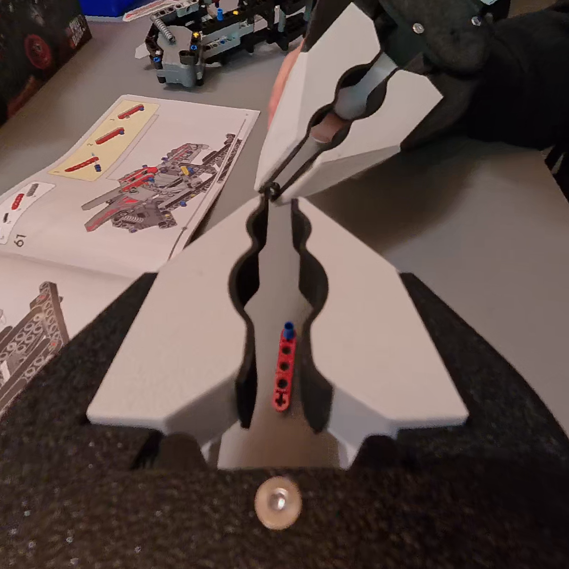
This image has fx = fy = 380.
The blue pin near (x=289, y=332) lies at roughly 7.3 inches from the camera.
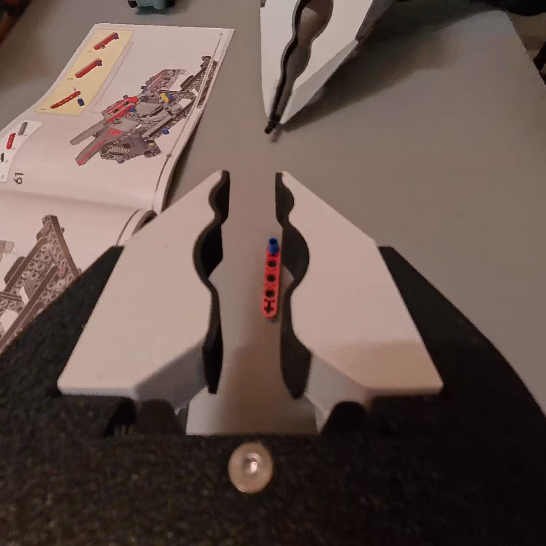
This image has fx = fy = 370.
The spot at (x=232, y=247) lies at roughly 8.0 inches from the camera.
